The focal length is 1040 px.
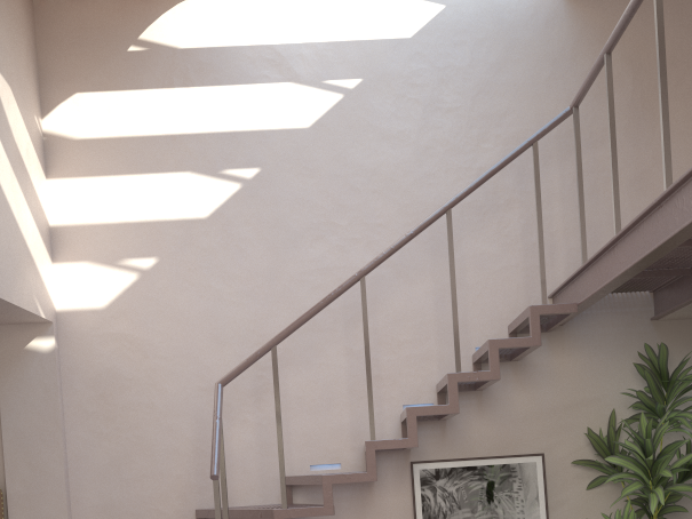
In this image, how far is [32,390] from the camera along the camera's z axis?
6.92 metres

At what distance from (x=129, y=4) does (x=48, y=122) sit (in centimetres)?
95

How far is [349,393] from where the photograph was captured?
6.97 metres

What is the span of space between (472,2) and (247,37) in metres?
1.52

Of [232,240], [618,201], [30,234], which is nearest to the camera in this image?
[618,201]

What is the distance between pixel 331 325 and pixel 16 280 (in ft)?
6.53

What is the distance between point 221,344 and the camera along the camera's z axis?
7.04 meters

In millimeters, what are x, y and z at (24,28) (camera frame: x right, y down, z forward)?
(-2027, -1409, 7210)

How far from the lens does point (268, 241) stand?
23.5ft

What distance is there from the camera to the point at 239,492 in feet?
22.5

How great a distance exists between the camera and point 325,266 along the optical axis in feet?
23.4

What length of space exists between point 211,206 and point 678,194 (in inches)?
145

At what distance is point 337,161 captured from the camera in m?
7.27

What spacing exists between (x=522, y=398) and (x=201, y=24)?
327 centimetres

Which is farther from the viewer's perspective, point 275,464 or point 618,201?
point 275,464

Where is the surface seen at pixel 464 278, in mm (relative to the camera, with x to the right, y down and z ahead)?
(802, 131, 7110)

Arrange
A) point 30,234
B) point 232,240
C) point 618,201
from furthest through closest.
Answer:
1. point 232,240
2. point 30,234
3. point 618,201

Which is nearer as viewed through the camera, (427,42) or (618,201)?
(618,201)

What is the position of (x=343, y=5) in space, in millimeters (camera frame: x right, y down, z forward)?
(-2, -1639, 7470)

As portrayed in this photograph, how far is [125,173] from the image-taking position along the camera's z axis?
7.27 meters

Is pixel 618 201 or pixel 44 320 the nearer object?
pixel 618 201

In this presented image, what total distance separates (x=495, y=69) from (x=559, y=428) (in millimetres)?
2445

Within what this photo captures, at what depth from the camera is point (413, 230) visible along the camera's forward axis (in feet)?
20.5
